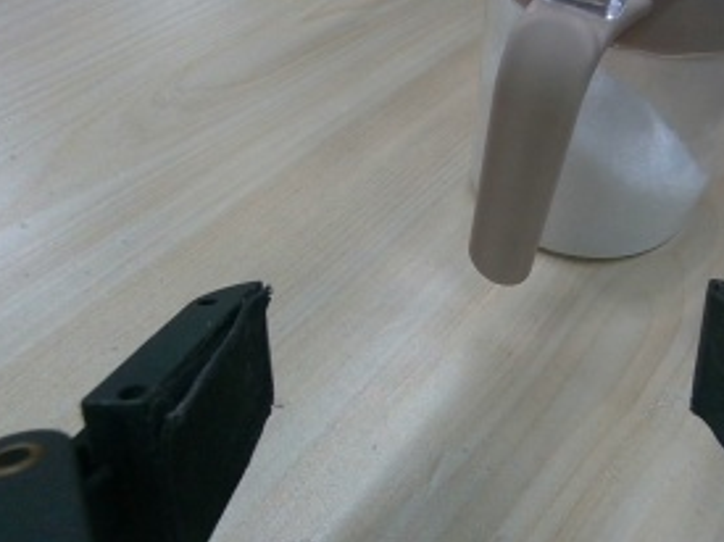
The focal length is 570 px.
Input: Please report the distance between the lens and the spot at pixel 296,243.
Output: 19.4 cm
Input: What is the distance between the camera and the spot at pixel 335,524?
Output: 13.9 cm
Input: The spot at pixel 259,401 closer than 7 cm to the lens?
Output: No
Input: Check whether the distance from the camera to the spot at pixel 185,153 exceeds 30 cm.
Output: No
Input: Depth comparison between the spot at pixel 354,348 and the spot at pixel 319,230: which is farther?
Output: The spot at pixel 319,230
Input: If you stretched a string from the spot at pixel 259,401 straight to the spot at pixel 335,524, how long would it be?
Output: 5.9 cm
Input: The spot at pixel 209,351 is how far from the camera?
Output: 8.2 cm
